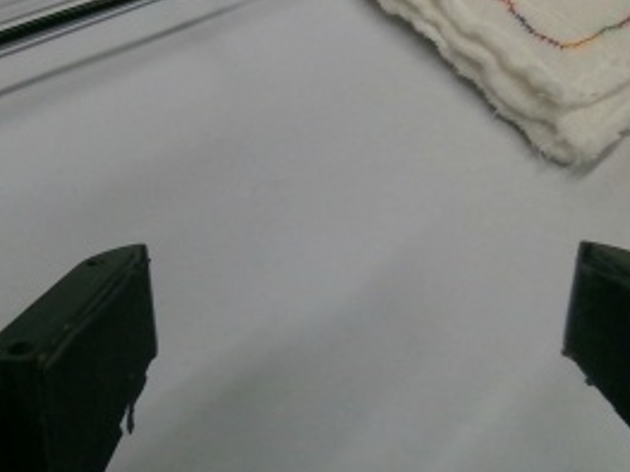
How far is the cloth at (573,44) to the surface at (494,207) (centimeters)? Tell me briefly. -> About 8.1 centimetres apart.
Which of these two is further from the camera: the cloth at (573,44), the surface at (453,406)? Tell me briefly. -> It's the cloth at (573,44).
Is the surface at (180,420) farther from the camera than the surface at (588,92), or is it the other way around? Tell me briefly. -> Farther: the surface at (588,92)
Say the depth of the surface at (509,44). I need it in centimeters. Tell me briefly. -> 19.7 centimetres from the camera.
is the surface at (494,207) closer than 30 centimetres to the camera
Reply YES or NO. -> YES
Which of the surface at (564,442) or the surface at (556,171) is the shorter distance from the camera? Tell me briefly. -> The surface at (564,442) is nearer the lens.
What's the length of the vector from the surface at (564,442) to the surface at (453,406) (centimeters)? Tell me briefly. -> About 2.9 centimetres, straight-line.
